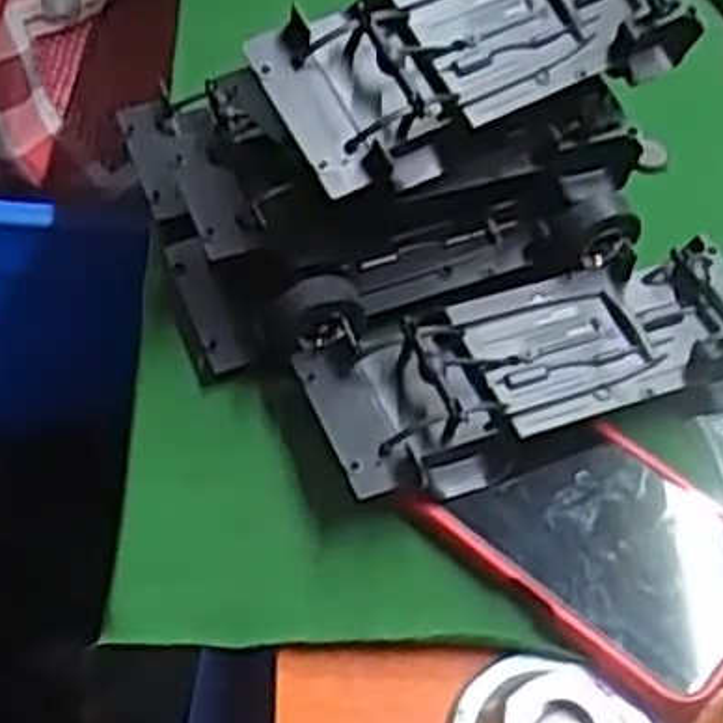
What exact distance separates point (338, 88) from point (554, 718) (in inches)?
10.01

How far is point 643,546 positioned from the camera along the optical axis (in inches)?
17.21

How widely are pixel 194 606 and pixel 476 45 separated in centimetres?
24.7

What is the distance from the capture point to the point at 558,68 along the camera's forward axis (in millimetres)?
483

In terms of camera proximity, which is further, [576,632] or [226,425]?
[226,425]

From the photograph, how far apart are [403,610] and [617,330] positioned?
0.492 feet

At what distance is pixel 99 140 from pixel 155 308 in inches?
14.40

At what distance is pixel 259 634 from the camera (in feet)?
1.38

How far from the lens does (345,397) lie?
0.46 meters

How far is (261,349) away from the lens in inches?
18.58

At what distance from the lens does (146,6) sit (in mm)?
853

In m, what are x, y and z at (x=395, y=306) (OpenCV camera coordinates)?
(0.014, -0.023, 0.492)

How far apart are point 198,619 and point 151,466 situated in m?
0.07

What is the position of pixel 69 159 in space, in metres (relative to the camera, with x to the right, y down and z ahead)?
(-0.211, -0.146, 0.847)

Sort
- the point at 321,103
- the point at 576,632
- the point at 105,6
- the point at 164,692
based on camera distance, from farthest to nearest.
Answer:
the point at 105,6 → the point at 164,692 → the point at 321,103 → the point at 576,632

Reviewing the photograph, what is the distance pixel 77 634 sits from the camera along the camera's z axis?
2.558ft

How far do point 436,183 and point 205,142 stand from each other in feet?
0.32

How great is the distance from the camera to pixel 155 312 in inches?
19.93

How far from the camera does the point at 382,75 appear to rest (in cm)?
47.4

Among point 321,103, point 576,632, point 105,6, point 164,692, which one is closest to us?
point 576,632

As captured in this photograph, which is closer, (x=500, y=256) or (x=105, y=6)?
(x=500, y=256)

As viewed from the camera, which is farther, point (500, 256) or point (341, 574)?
point (500, 256)

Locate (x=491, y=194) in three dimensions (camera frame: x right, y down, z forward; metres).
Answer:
(0.056, -0.072, 0.511)
